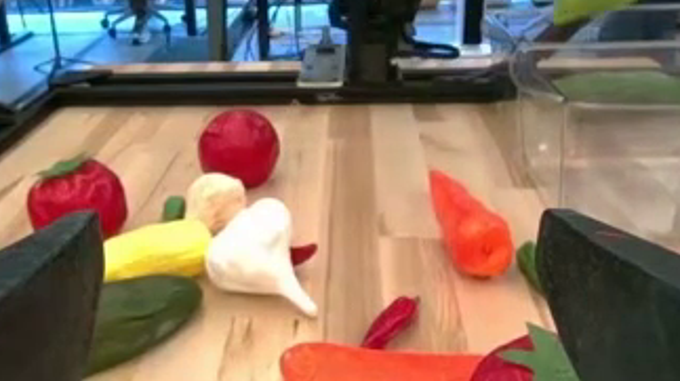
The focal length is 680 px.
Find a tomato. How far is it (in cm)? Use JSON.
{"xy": [78, 184], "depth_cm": 45.5}
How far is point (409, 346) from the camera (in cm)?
36.8
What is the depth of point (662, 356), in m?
0.078
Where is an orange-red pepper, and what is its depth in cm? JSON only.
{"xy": [476, 236], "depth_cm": 42.0}
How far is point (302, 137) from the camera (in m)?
0.668
